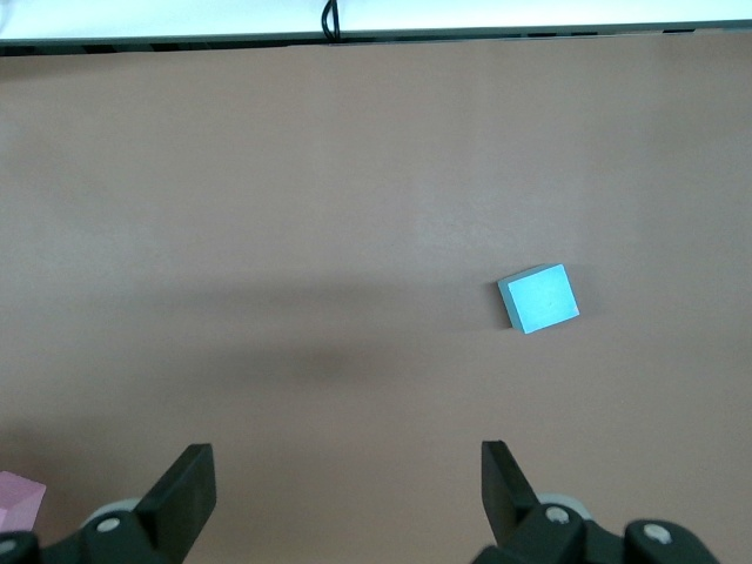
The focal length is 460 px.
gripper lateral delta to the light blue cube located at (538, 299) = right 18cm
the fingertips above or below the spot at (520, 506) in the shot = above
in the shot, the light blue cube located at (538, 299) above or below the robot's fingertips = above
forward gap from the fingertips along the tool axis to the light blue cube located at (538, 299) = 32cm
